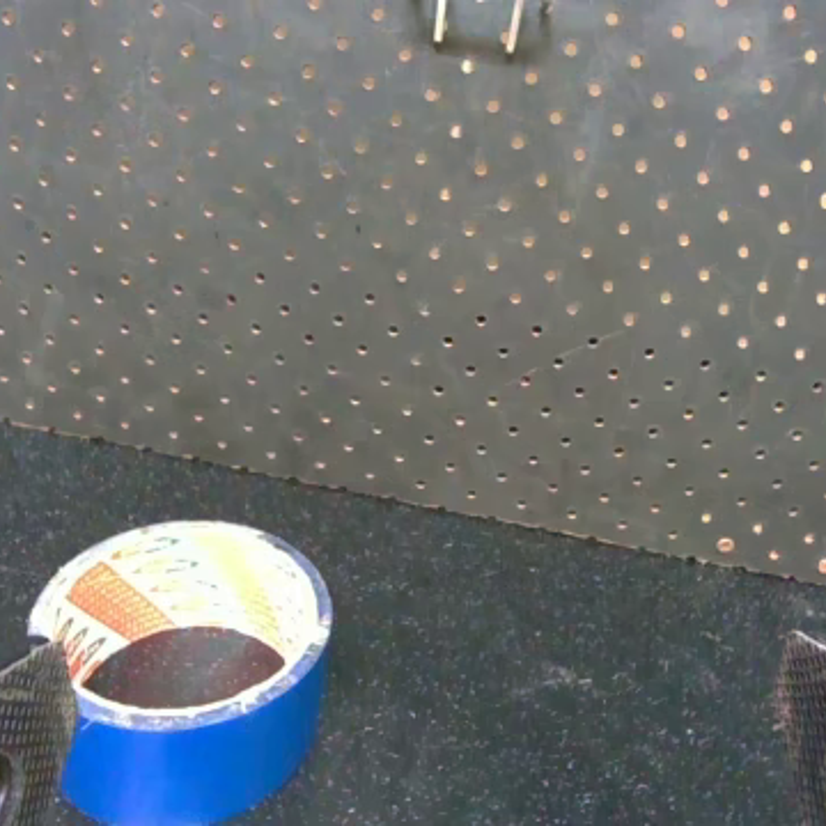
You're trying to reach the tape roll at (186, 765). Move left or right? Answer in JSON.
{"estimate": "left"}
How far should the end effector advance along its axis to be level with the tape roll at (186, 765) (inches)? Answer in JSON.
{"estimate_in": 2.7}
